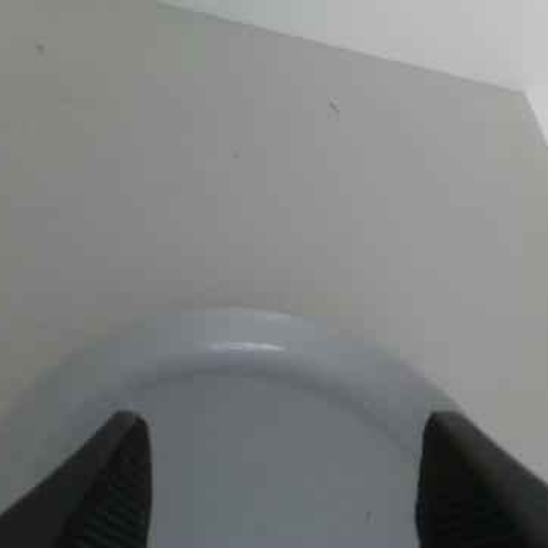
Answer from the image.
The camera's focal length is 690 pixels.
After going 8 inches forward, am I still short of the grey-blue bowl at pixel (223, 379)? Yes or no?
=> no
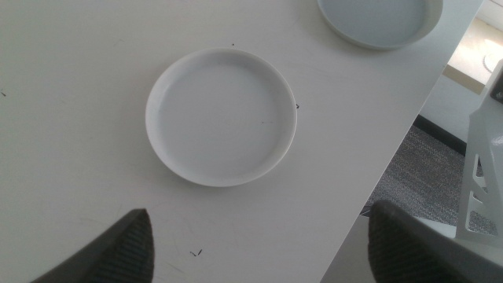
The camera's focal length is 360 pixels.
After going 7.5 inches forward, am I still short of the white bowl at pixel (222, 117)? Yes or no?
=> yes
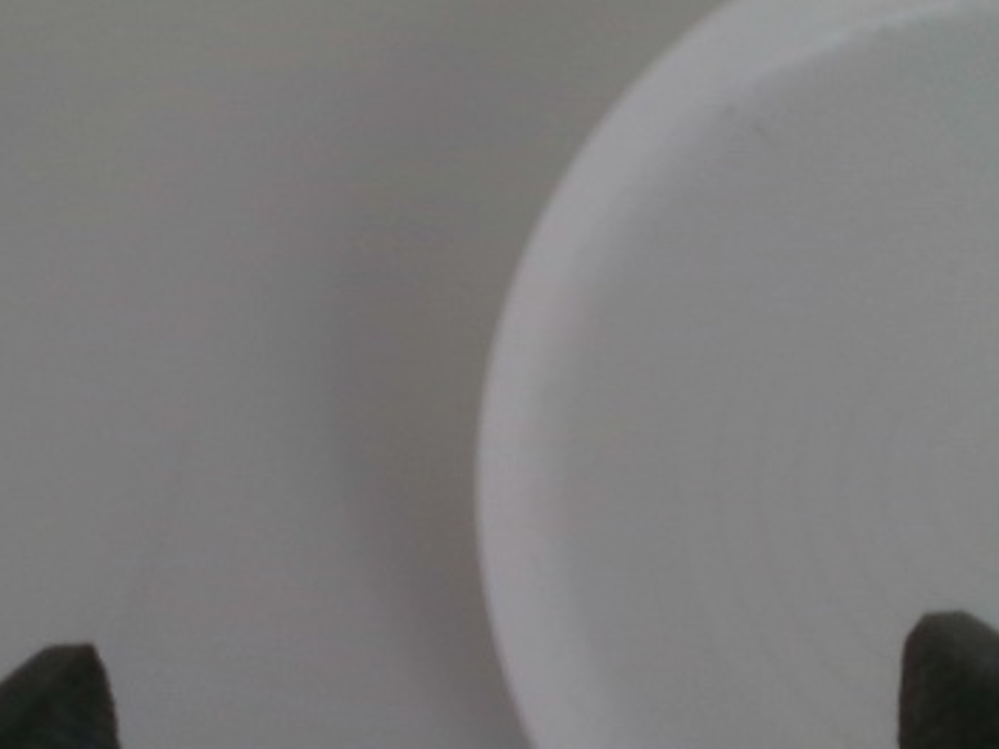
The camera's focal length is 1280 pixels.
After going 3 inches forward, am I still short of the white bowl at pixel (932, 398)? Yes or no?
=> yes
